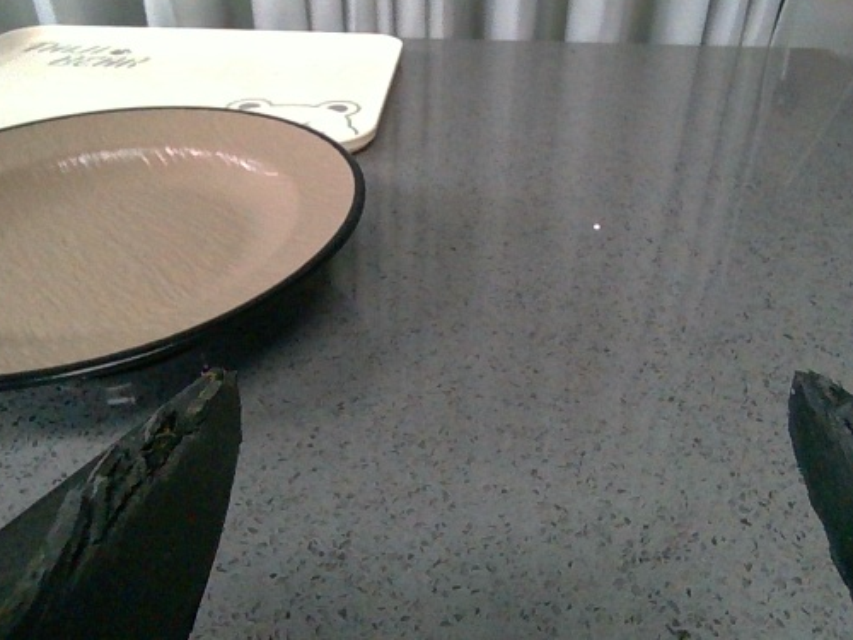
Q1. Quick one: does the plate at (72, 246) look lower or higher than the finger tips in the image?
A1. higher

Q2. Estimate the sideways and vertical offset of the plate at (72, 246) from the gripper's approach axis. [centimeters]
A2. left: 18.1, down: 9.1

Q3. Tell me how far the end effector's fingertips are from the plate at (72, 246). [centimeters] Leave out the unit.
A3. 28.1

